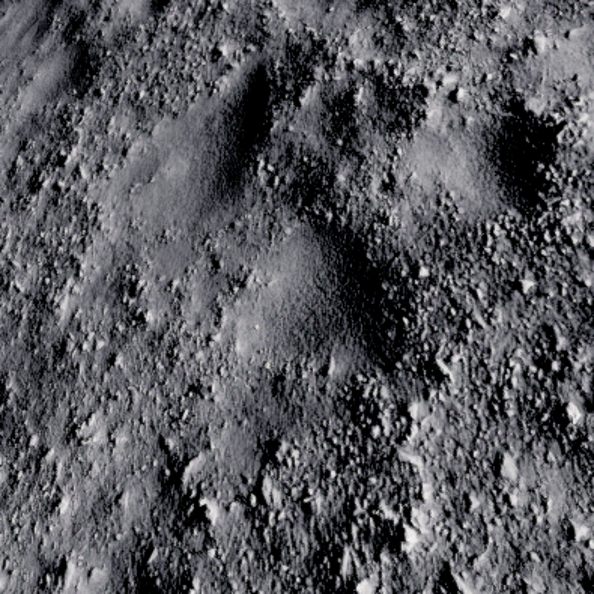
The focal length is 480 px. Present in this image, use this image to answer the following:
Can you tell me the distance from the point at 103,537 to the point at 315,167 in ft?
8.37

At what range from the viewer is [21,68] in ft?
17.9

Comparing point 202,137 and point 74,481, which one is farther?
point 202,137

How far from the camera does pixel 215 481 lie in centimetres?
266

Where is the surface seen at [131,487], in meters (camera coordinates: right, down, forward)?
(-0.95, 1.10, 2.86)

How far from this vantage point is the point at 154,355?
315cm

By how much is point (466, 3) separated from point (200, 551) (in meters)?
3.70

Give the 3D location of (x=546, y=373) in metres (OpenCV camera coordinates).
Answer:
(1.14, 0.34, 2.17)

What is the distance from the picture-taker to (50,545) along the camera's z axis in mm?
2956

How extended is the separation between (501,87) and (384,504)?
241 cm

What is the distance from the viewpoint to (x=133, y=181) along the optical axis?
12.7 ft

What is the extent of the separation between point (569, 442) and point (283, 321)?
154 cm

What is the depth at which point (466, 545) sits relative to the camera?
2073 mm

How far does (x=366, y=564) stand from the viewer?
2.21m

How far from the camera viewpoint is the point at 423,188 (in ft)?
9.05

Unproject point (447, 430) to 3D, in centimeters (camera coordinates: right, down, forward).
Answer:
(71, 62, 226)

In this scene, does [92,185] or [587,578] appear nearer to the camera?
[587,578]

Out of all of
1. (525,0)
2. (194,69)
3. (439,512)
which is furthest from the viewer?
(194,69)

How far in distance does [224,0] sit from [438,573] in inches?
182

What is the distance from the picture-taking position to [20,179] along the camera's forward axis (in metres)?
4.60

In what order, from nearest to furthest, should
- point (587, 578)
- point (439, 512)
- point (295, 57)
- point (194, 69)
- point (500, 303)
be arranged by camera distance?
point (587, 578)
point (439, 512)
point (500, 303)
point (295, 57)
point (194, 69)

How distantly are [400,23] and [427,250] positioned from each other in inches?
71.4

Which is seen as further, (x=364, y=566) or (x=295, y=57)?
(x=295, y=57)
